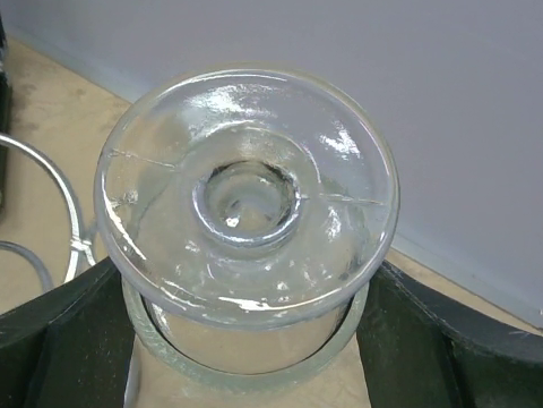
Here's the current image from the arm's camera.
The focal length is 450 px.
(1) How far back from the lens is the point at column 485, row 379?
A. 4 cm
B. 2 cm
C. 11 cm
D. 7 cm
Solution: D.
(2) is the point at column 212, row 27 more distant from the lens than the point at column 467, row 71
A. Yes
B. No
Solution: A.
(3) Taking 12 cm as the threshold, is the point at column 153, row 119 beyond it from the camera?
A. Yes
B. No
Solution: B.
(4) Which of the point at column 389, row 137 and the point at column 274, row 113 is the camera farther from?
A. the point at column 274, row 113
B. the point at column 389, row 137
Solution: B.
